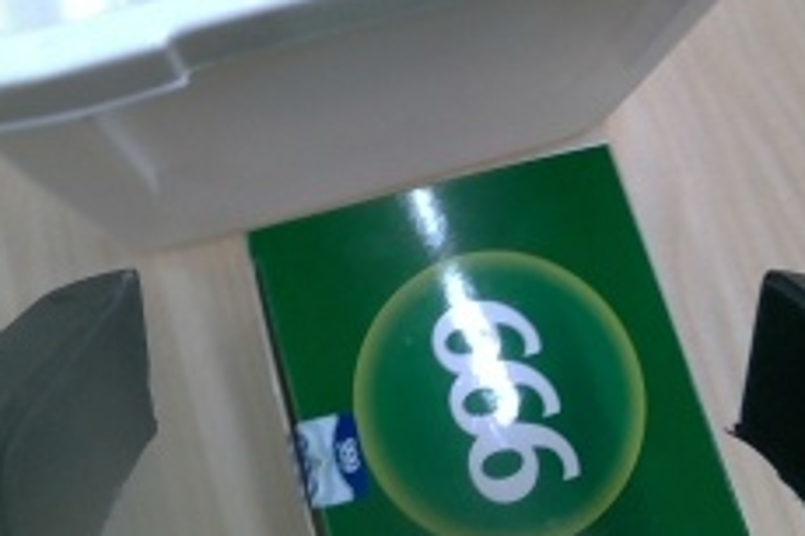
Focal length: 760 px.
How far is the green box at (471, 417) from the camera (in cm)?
14.2
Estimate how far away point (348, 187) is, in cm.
20.6
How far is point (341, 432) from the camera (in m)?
0.138
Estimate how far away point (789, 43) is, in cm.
24.6
